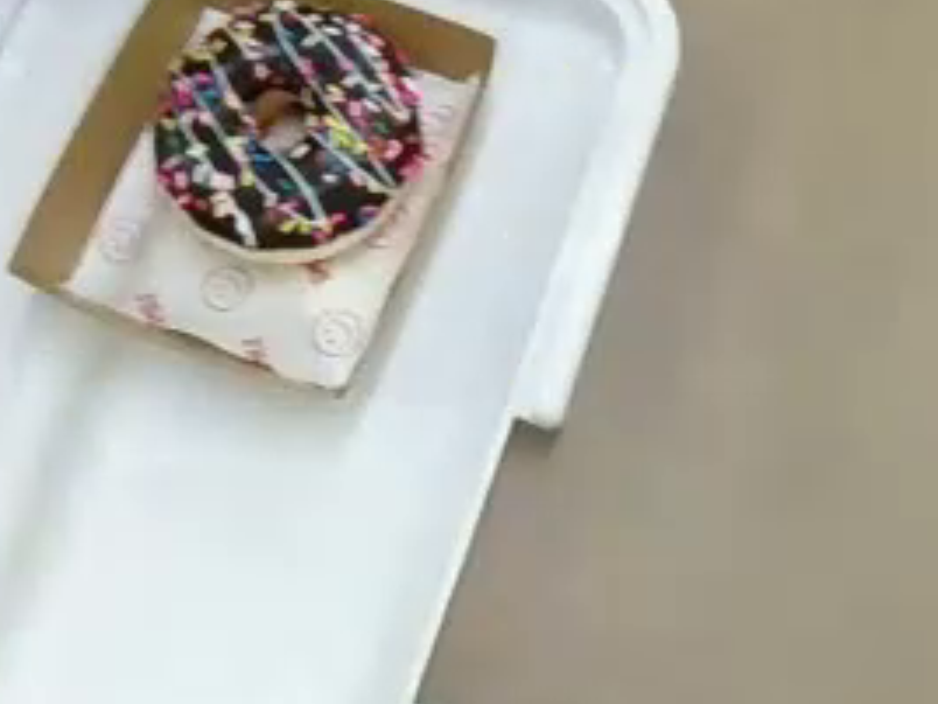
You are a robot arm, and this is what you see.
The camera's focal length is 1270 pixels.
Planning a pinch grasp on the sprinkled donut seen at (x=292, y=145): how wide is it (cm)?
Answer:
9.0cm
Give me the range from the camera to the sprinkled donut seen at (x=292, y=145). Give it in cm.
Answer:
41.5cm
